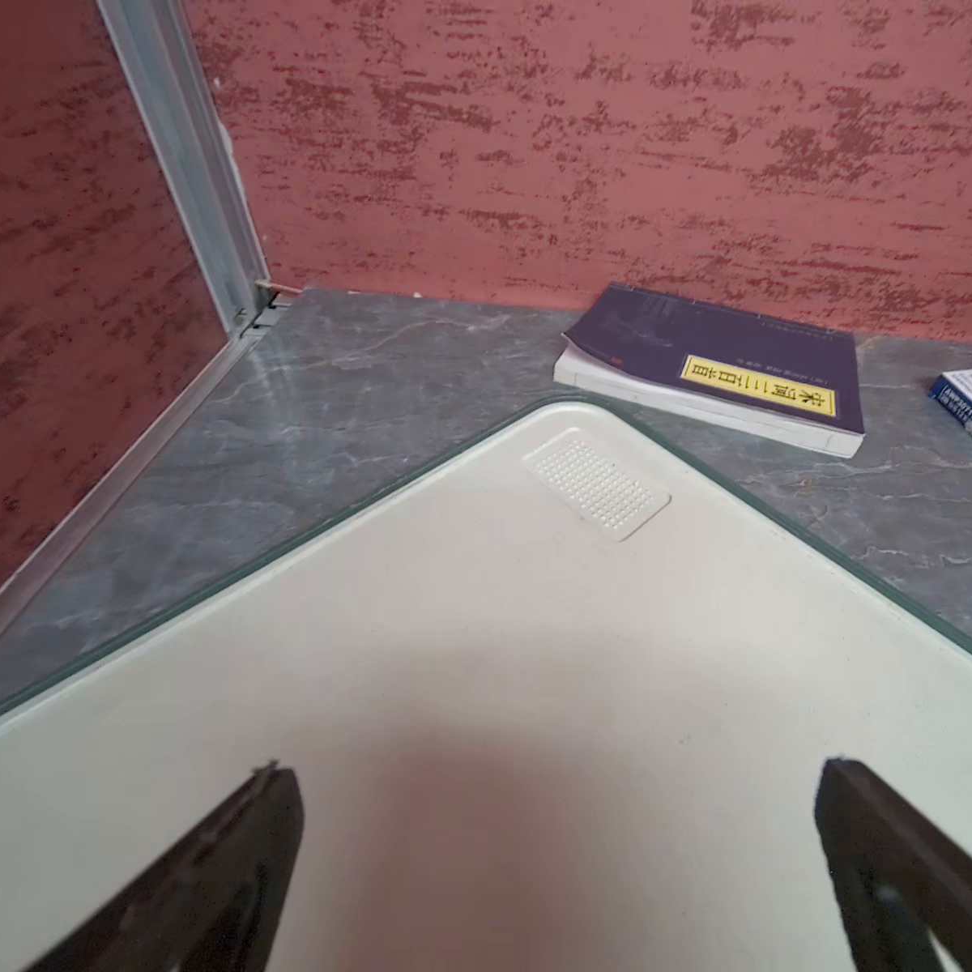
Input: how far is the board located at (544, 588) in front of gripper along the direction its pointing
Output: 0.133 m or so.
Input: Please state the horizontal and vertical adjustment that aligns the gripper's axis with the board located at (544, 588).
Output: Go 0.007 m to the left and 0.060 m down.
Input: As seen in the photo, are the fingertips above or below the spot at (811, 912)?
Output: The fingertips appear above the spot at (811, 912) in the photo.
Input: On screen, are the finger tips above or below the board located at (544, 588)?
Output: The finger tips appear below the board located at (544, 588) in the image.
